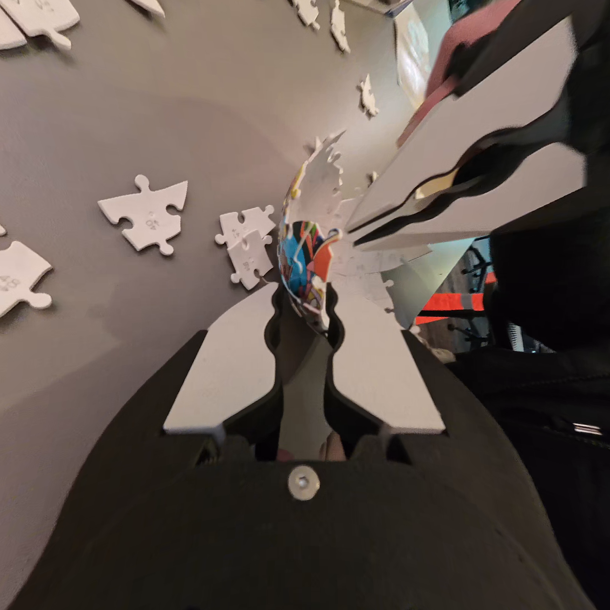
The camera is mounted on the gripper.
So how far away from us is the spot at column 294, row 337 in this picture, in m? 0.177
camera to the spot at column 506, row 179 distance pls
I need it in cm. 11.2
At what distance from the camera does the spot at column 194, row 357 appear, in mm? 82
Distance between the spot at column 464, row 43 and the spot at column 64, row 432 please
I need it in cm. 23.1
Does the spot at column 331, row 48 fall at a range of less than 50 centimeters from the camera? yep
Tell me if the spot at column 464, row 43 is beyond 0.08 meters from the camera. yep
